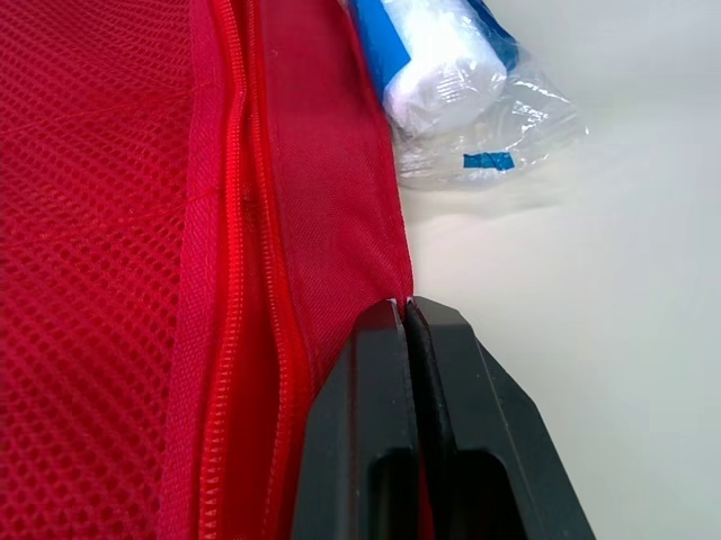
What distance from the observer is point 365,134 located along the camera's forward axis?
0.382ft

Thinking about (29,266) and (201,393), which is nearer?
(201,393)

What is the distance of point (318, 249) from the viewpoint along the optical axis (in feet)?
0.323

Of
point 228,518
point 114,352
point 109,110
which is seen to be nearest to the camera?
point 228,518

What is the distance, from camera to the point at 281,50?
0.115m

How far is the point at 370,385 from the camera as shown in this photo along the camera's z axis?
0.065m

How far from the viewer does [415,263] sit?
0.112 m

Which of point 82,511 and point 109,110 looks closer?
point 82,511

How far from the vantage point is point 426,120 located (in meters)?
0.110

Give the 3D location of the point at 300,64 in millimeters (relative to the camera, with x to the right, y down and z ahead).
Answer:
(-17, -54, 116)

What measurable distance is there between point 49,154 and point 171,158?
0.134 ft

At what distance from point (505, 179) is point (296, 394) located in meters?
0.078

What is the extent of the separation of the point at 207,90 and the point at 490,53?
0.072 metres

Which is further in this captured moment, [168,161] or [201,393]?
[168,161]

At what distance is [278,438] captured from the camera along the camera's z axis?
0.074 m

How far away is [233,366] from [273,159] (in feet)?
0.157

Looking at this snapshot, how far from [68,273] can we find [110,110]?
52mm

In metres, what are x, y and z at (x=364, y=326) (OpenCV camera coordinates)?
(0.000, 0.010, 0.077)

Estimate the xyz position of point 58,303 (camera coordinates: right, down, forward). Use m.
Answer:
(-0.072, 0.008, 0.102)

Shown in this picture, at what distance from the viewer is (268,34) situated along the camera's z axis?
0.115 meters

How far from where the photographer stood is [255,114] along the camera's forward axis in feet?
0.346

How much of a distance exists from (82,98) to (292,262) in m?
0.092

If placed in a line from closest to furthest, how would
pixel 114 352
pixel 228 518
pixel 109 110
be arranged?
pixel 228 518 → pixel 114 352 → pixel 109 110
